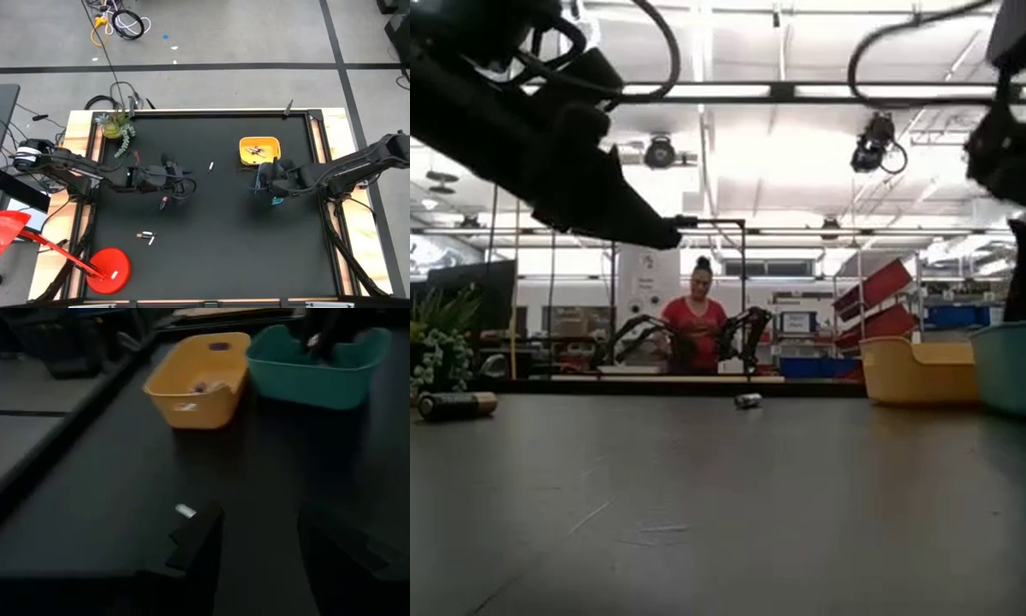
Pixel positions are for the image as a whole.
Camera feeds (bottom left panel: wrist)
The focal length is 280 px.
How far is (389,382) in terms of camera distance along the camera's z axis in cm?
32.8

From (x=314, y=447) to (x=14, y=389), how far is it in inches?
130.53

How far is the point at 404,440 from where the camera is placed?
26.2 centimetres

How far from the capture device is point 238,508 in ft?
0.851

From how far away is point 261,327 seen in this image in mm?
511

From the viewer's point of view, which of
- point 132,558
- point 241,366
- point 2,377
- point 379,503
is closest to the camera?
point 379,503

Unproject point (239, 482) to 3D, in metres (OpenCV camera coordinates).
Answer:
(0.036, 0.021, 0.282)

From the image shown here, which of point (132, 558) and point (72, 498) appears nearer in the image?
point (132, 558)

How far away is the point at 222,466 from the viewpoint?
0.992 feet

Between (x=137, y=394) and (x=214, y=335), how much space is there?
0.156 m

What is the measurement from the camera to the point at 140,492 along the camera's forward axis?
308 mm

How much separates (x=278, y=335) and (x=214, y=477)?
8.96 inches

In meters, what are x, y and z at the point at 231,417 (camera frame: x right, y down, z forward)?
(0.035, -0.057, 0.349)

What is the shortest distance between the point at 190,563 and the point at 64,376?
3.152 m

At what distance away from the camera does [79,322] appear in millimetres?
2315

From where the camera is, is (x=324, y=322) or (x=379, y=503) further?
(x=324, y=322)

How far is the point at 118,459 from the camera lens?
0.357 meters
